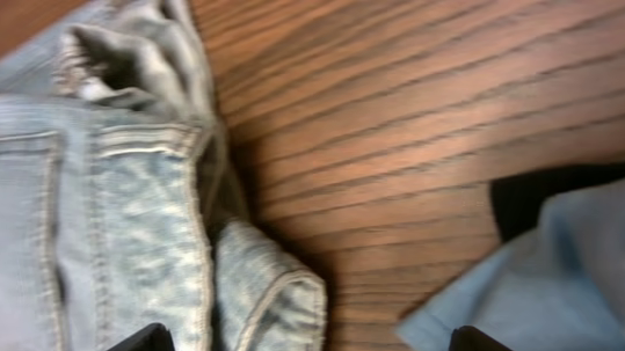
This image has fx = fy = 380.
**If you stood behind the camera looking the way it points, which hand would be on the side of the denim @ column 149, row 216: right or left?**
Left.

**If this photo were rotated 180 degrees, would the black garment @ column 520, row 191 end up right of centre?**
No.

